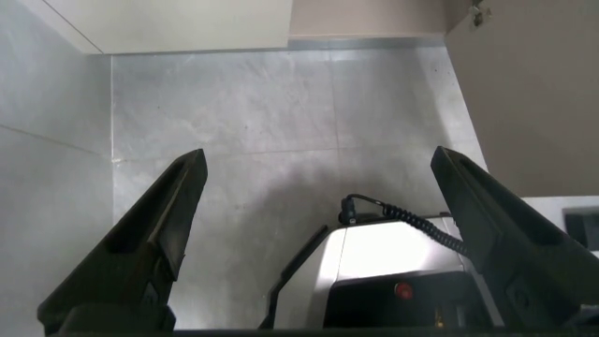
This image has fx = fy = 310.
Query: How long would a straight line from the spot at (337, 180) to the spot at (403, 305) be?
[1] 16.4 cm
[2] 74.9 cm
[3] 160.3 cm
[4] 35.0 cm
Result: [4] 35.0 cm
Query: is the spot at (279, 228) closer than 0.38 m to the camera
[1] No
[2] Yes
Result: [1] No
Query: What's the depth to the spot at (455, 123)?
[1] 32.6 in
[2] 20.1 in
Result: [1] 32.6 in
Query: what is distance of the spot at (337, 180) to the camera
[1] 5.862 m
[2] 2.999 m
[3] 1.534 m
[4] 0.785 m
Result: [4] 0.785 m
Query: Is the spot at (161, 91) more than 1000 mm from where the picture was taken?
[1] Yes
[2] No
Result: [2] No
